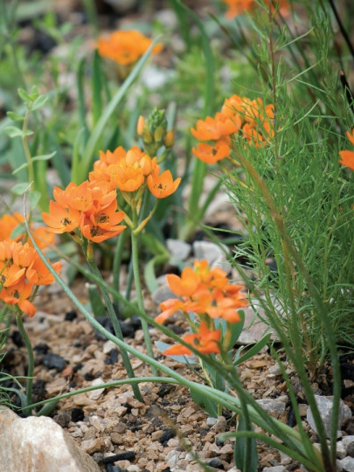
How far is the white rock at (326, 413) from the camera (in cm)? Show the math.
Endpoints: (306, 416), (351, 416)
Actual size ≈ 2.2 cm
Apparent size = 351 − 306 = 45 px
Focal length ≈ 2300 px
Depth = focal length × actual size ÷ apparent size = 2300 × 2.2 ÷ 45 = 112.4 cm
